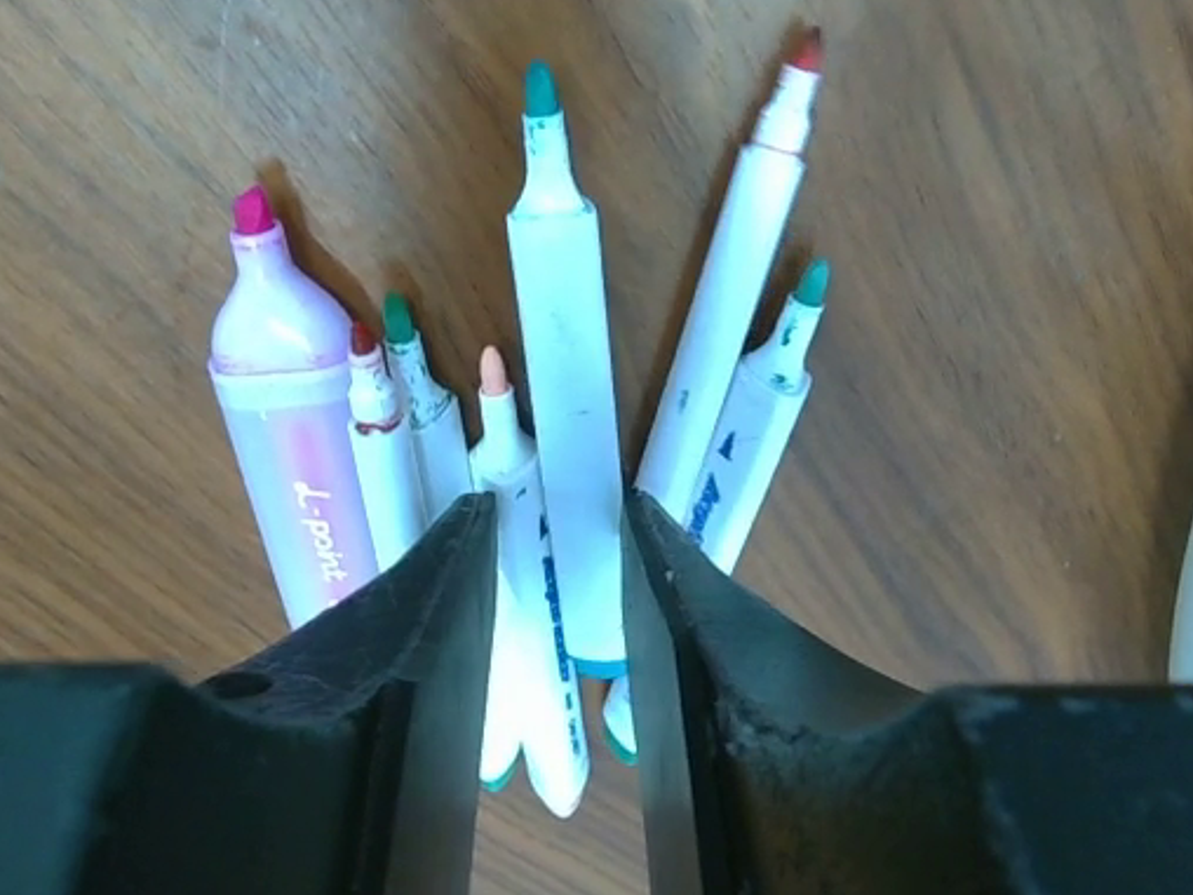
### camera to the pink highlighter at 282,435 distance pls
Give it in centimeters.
The camera is 14.1 centimeters from the pink highlighter at 282,435.

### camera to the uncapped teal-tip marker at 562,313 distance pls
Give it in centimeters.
The camera is 13.4 centimeters from the uncapped teal-tip marker at 562,313.

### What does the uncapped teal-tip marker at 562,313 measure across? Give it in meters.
0.013 meters, roughly.

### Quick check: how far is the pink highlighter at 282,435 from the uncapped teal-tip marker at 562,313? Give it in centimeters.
I'd say 4.7 centimeters.

